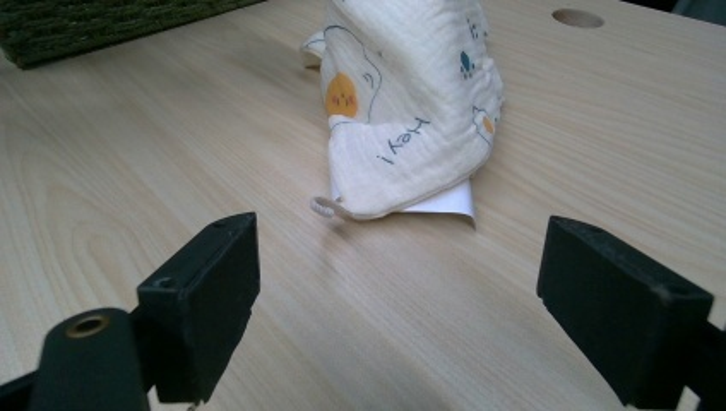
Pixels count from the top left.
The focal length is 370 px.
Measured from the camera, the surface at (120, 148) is 23 cm away.
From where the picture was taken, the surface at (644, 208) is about 20 cm away.
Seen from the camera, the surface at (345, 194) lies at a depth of 19 cm.
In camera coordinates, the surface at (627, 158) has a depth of 22 cm.
